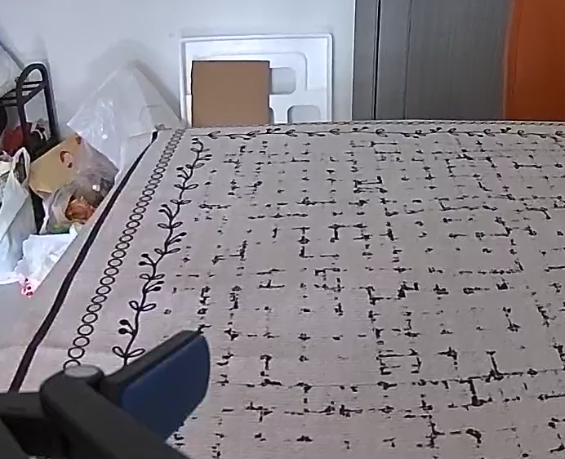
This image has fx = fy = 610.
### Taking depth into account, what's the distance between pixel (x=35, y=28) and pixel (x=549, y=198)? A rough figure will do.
1.8 m.

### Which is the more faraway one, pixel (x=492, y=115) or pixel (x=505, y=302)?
Pixel (x=492, y=115).

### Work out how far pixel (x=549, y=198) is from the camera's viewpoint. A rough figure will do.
0.5 m.

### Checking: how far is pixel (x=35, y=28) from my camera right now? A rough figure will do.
1.8 m.

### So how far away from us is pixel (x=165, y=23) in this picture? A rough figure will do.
1.8 m.

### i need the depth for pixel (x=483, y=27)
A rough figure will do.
1.7 m.

